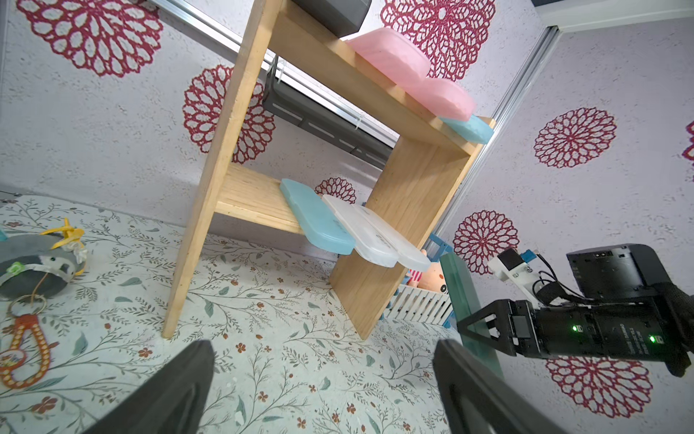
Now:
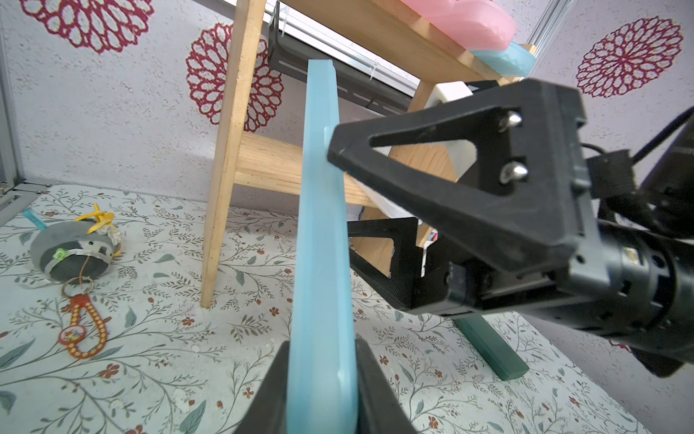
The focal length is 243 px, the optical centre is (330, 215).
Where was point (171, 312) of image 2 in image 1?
[128, 341]
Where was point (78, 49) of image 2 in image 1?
[80, 70]
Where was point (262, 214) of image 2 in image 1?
[241, 244]
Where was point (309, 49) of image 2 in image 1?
[302, 96]
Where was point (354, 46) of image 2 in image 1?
[343, 100]
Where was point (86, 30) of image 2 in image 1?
[91, 55]
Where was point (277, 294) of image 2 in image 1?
[245, 329]
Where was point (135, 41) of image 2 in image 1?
[137, 70]
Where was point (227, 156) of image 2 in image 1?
[210, 186]
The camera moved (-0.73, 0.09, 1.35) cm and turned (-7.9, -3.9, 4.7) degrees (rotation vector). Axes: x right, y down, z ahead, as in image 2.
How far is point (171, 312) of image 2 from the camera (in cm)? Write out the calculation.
In image 1: (128, 341)
Lens distortion: small, but non-square pixels can throw off triangulation
Depth by eye ~ 33.7 cm
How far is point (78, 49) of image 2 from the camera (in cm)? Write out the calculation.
In image 1: (80, 70)
Lens distortion: small, but non-square pixels can throw off triangulation
Depth by eye ~ 44.2 cm
